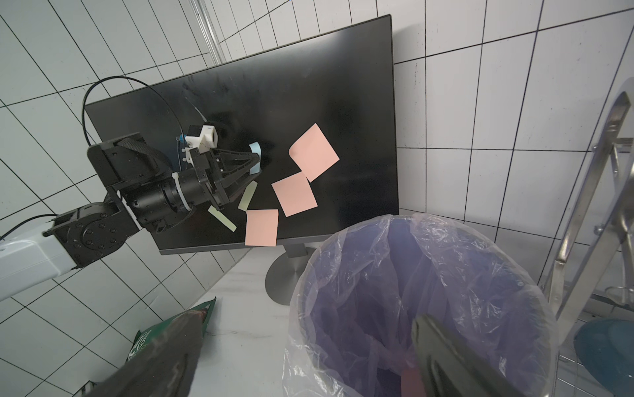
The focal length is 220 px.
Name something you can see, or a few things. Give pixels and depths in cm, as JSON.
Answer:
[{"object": "monitor", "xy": [309, 85], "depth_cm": 37.6}, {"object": "bin", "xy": [387, 220], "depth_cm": 35.1}]

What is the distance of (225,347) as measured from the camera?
558 mm

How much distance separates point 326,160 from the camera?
1.391 feet

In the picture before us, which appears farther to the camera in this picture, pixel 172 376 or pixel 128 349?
pixel 128 349

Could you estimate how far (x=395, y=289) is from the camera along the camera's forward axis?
1.302 feet

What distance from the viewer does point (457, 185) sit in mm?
465

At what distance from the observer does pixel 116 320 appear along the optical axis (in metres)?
0.608

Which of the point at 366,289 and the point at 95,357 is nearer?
the point at 366,289

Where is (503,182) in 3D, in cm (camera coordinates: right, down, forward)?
(36.3, -2.8, 41.1)

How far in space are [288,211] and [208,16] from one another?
2.039 ft

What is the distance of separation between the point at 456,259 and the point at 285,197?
0.316 meters

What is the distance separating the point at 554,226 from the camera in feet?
1.299

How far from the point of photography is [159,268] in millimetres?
678

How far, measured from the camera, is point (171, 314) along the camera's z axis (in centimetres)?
72.6

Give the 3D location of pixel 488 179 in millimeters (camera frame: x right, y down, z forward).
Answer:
(346, -34, 424)

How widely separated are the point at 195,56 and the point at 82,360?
0.838 metres

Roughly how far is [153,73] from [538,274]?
1024 millimetres
